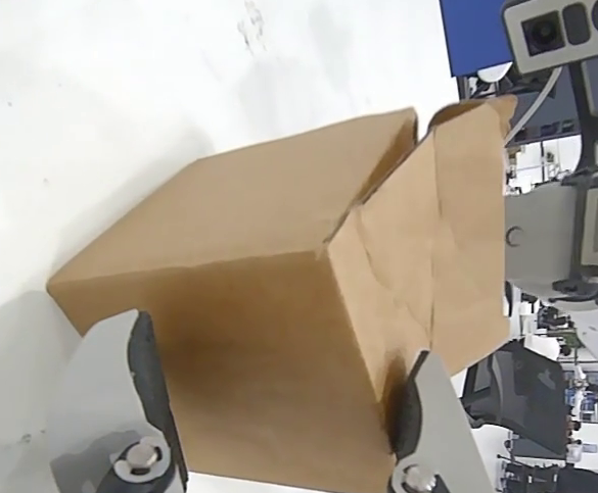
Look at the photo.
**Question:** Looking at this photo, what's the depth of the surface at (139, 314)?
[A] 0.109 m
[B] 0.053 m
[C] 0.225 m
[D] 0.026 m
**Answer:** A

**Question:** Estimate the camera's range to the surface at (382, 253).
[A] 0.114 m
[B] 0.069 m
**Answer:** A

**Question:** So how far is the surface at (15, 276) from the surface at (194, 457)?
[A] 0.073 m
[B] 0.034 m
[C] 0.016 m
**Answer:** A

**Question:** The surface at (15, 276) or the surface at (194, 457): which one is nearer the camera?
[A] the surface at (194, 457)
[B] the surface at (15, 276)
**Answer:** B

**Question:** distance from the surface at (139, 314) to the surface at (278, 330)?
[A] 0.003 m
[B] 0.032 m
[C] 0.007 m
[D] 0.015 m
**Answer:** B

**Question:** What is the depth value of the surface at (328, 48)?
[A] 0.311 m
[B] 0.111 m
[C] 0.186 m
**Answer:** A

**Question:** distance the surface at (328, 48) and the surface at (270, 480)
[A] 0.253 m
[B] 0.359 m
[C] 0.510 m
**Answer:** A

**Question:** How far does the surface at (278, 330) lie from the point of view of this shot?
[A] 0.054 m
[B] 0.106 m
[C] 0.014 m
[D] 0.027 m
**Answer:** B

